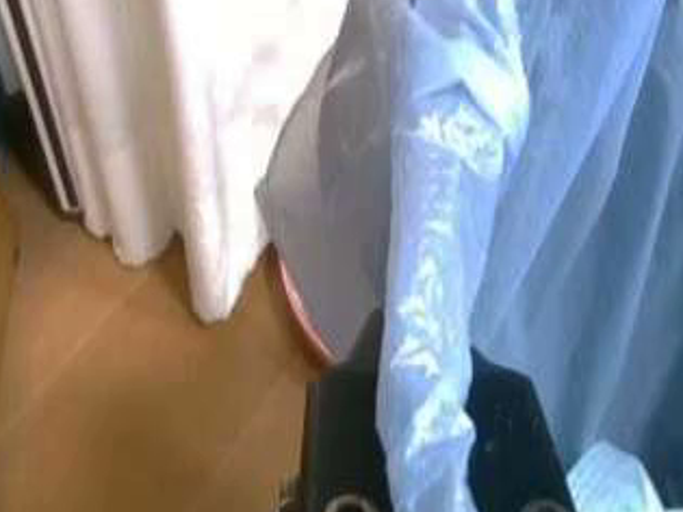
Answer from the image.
* **viewer distance to point [105, 419]:** 0.53m
* **point [61, 55] depth estimate:** 0.50m
* **point [501, 42] distance from point [70, 484]:** 0.46m
* **which farther point [239, 33] or point [14, 215]:** point [14, 215]
